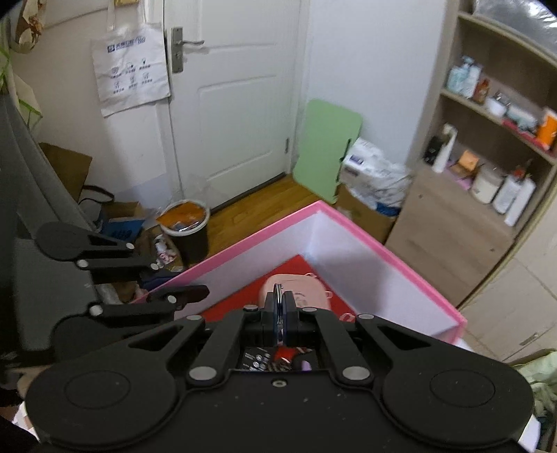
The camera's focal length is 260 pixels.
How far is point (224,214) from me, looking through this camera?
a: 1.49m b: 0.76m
a
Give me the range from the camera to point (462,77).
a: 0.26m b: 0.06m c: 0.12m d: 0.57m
d
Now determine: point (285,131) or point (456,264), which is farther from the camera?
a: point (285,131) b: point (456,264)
a
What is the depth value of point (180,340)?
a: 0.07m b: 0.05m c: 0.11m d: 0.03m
a
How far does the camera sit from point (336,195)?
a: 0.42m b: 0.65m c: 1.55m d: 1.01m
c
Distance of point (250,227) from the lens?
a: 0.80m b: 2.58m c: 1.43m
c
